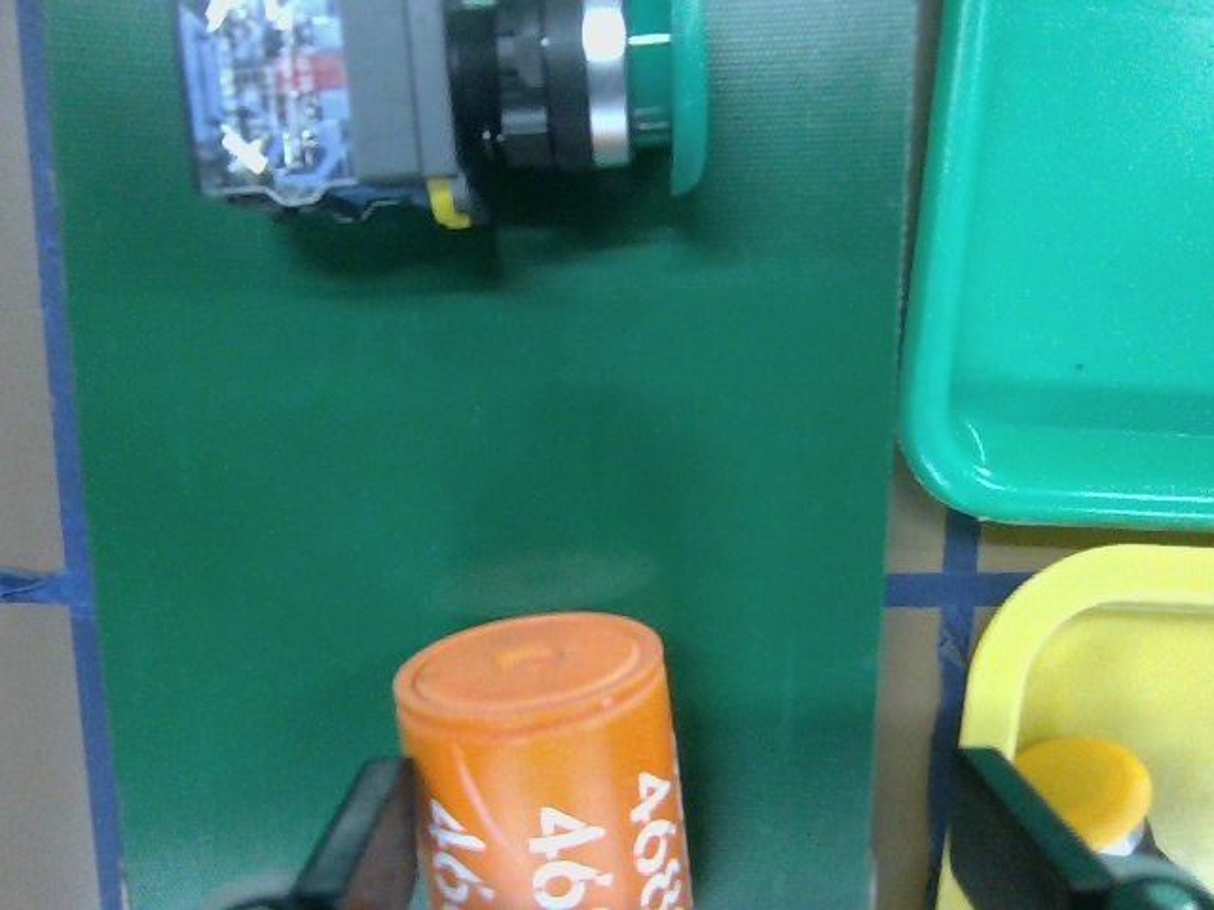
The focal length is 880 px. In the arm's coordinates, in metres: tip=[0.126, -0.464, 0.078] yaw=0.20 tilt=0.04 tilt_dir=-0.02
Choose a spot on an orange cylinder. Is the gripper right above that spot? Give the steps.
Orange cylinder: pixel (537, 734)
Going straight down, the gripper lands at: (675, 772)
Gap right in the picture ≈ -0.023 m
Gap up in the picture ≈ 0.019 m
Picture right, in the arm's axes = (cos(yaw), sin(yaw)) = (cos(0.20), sin(0.20)) = (0.980, 0.199)
Picture up, in the arm's axes = (-sin(yaw), cos(yaw)) = (-0.199, 0.980)
Move = gap right × picture right + gap up × picture up = -0.023 × (0.980, 0.199) + 0.019 × (-0.199, 0.980) = (-0.026, 0.014) m
Target = tip + move = (0.126, -0.464) + (-0.026, 0.014) = (0.100, -0.450) m
Length of the move = √((-0.026)² + 0.014²) = 0.030 m
Lined up (within 0.02 m)? 0.030 ≥ 0.02, so no
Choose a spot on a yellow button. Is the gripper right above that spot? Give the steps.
Yellow button: pixel (1093, 782)
Going straight down, the gripper lands at: (675, 772)
Gap right in the picture ≈ 0.115 m
Gap up in the picture ≈ -0.038 m
Picture right, in the arm's axes = (cos(yaw), sin(yaw)) = (cos(0.20), sin(0.20)) = (0.980, 0.199)
Picture up, in the arm's axes = (-sin(yaw), cos(yaw)) = (-0.199, 0.980)
Move = gap right × picture right + gap up × picture up = 0.115 × (0.980, 0.199) + (-0.038) × (-0.199, 0.980) = (0.120, -0.014) m
Target = tip + move = (0.126, -0.464) + (0.120, -0.014) = (0.246, -0.478) m
Length of the move = √(0.120² + (-0.014)²) = 0.121 m
Lined up (within 0.02 m)? 0.121 ≥ 0.02, so no
